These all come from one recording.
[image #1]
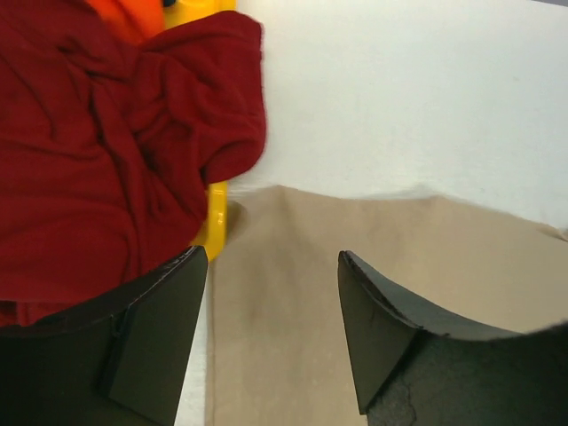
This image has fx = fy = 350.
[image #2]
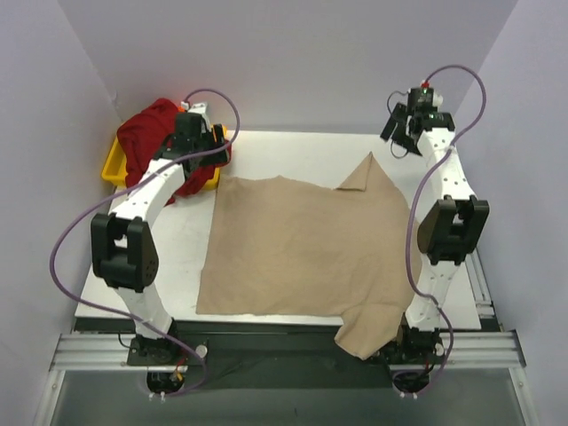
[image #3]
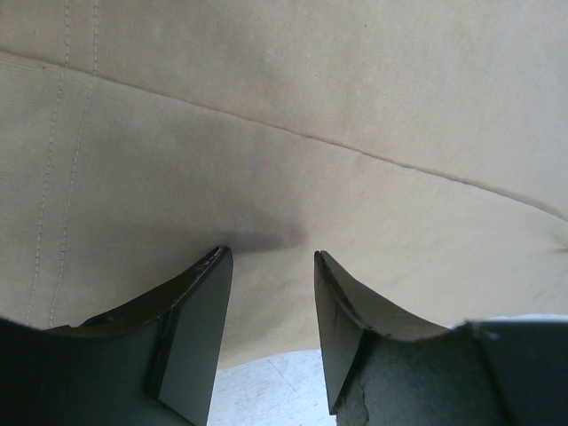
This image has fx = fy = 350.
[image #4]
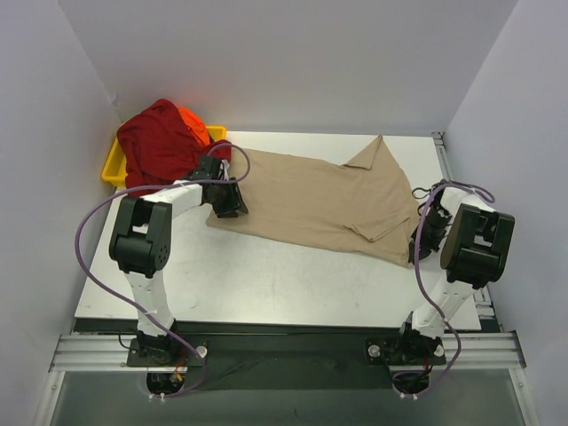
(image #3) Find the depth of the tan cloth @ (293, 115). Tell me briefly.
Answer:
Depth: 13.3 centimetres.
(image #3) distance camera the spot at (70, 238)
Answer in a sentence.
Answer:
The spot at (70, 238) sits about 11.5 centimetres away.
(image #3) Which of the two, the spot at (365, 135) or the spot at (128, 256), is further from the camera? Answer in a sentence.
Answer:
The spot at (365, 135) is deeper.
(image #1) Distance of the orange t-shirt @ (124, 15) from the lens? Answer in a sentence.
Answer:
The camera is 24.7 centimetres from the orange t-shirt @ (124, 15).
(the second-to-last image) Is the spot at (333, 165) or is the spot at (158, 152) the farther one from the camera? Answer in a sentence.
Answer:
The spot at (333, 165), it's more distant.
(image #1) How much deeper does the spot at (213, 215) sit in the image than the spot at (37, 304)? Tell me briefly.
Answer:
Roughly 5.1 centimetres.
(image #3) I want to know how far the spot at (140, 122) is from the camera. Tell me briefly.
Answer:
Close to 10.9 centimetres.
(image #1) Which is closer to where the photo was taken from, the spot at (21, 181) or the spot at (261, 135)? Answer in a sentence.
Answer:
That would be the spot at (21, 181).
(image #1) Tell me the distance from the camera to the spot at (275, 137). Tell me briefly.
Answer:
Somewhere near 32.3 centimetres.
